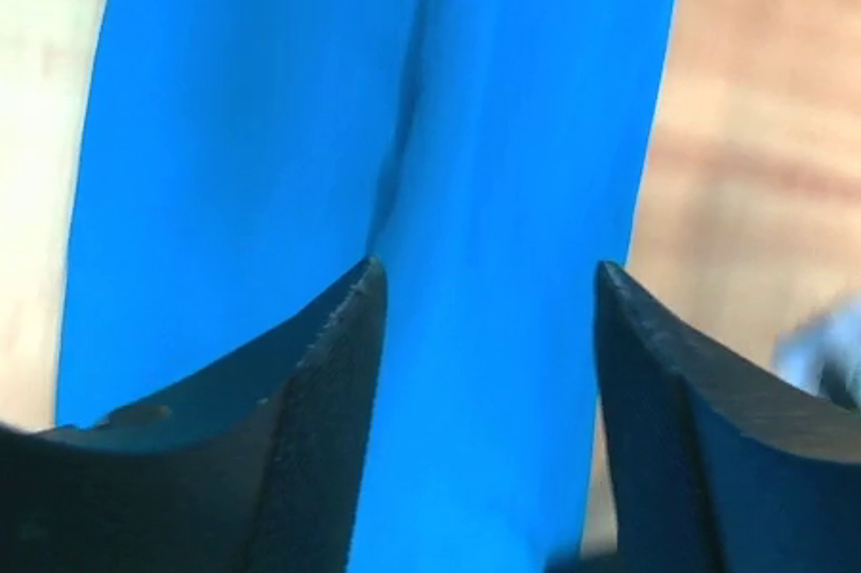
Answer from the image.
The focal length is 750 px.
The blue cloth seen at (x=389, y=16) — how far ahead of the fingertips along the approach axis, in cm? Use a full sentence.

The approach-axis offset between the TCP and the blue cloth seen at (x=389, y=16) is 11.1 centimetres.

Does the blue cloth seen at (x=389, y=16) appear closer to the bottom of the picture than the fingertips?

No.

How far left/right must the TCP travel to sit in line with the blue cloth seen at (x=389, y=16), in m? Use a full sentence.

The lateral offset of the blue cloth seen at (x=389, y=16) from the gripper fingertips is 0.032 metres left.

